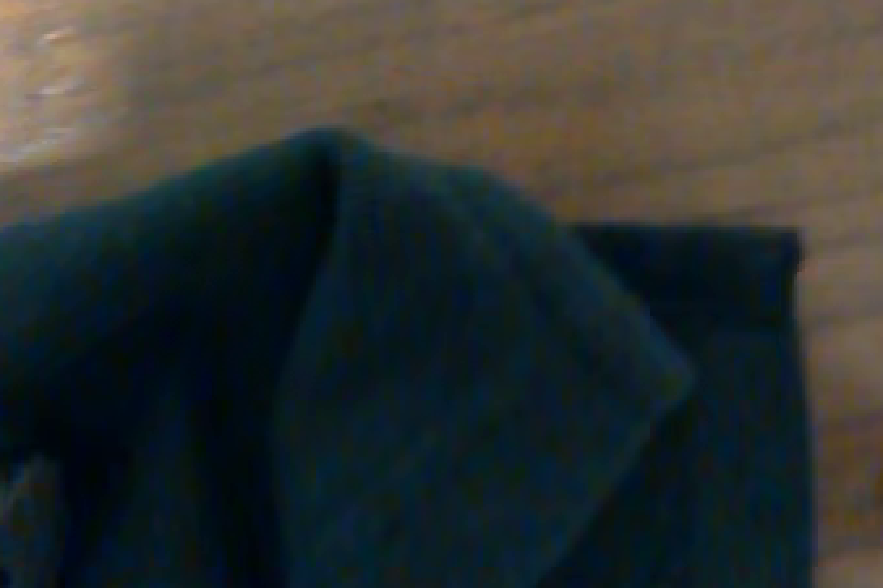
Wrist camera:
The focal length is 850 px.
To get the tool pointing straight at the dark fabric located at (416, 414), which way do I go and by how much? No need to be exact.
left by 1 cm, then up by 1 cm
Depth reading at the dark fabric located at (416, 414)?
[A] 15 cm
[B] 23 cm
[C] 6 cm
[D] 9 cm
D
